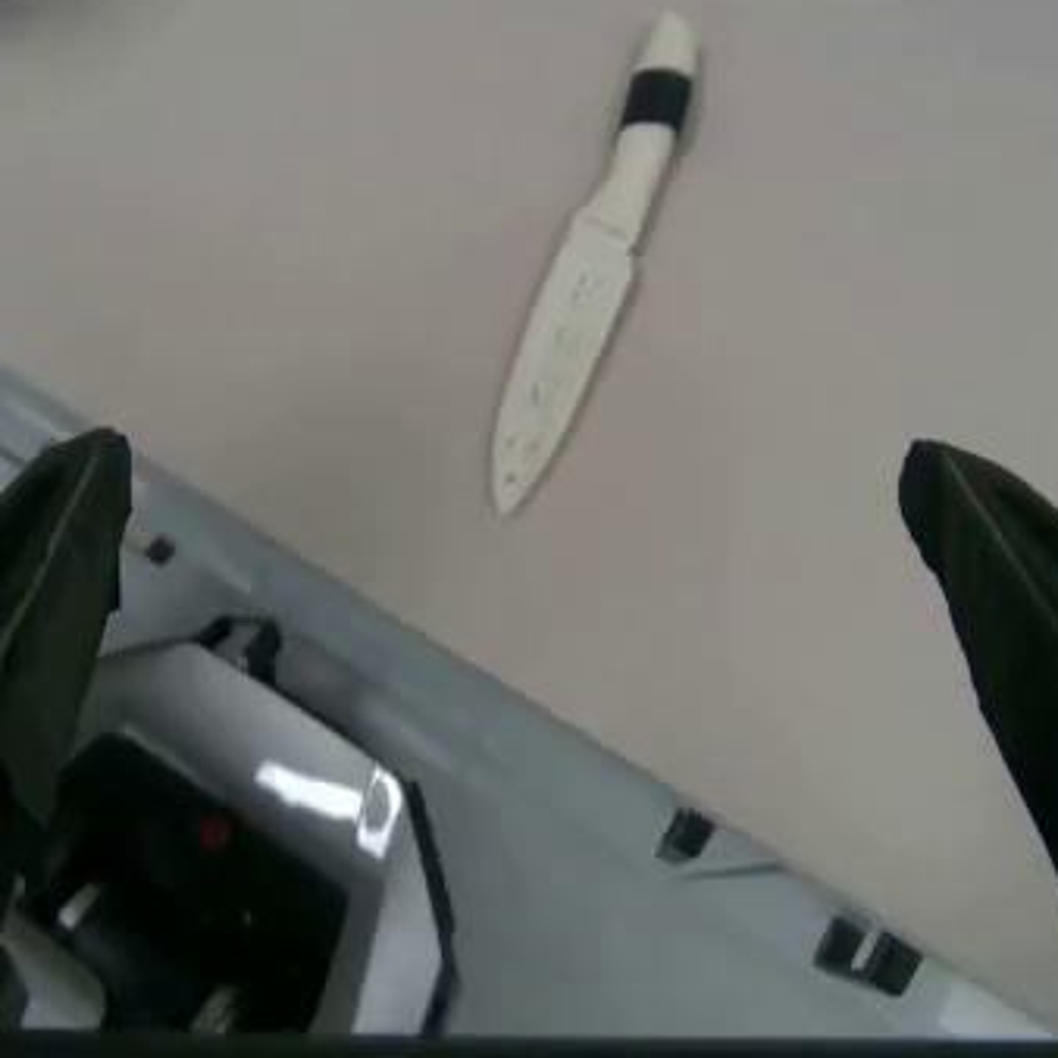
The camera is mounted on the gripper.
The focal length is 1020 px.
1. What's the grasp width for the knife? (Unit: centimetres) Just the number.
2.6
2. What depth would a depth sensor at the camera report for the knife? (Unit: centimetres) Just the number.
33.2
